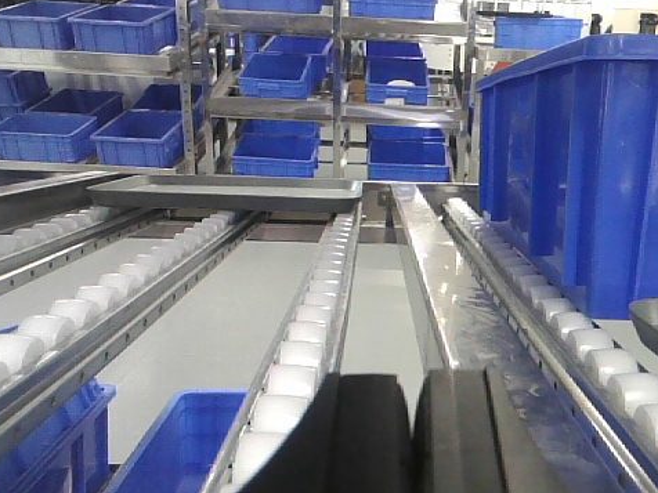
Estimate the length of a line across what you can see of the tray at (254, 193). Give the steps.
True size ≈ 34.2 cm
Edge pixels: (89, 189), (359, 196)
Size in pixels = √((359 - 89)² + (196 - 189)²) = 270 px
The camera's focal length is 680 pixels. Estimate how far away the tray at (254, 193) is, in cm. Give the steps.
Distance = focal length × true size / size in pixels = 680 × 34.2 / 270 = 86.1 cm
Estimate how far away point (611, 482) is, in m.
0.268
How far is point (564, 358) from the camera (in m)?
0.396
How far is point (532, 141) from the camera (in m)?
0.553
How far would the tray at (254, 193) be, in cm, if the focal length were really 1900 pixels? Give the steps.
Distance = focal length × true size / size in pixels = 1900 × 34.2 / 270 = 240.7 cm
